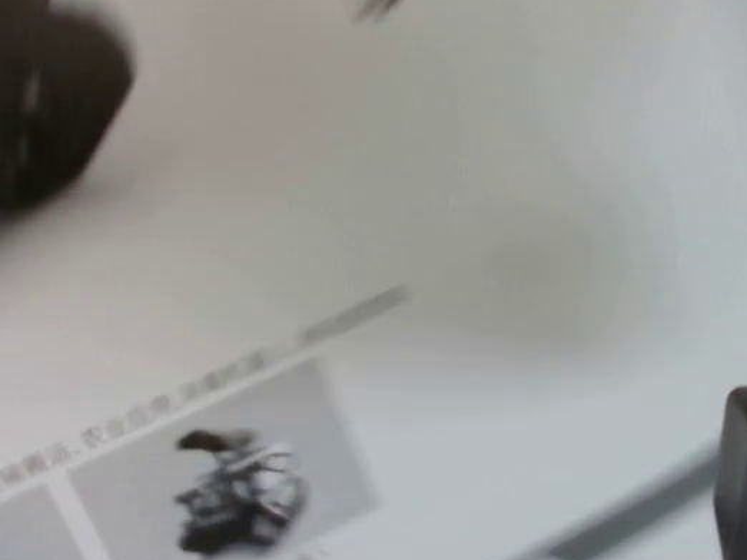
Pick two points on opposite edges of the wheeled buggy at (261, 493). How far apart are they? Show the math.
True size ≈ 2.2 cm
Edge pixels: (181, 493), (306, 493)
Size in the image = 306 - 181 = 125 px
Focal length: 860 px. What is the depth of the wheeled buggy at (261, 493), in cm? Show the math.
Distance from the camera = focal length × true size / size in the image = 860 × 2.2 / 125 = 15.1 cm
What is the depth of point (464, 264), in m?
0.169
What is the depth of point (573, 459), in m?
0.177
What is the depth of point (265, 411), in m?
0.156
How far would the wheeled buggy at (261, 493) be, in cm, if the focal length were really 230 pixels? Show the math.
Distance from the camera = focal length × true size / size in the image = 230 × 2.2 / 125 = 4.0 cm
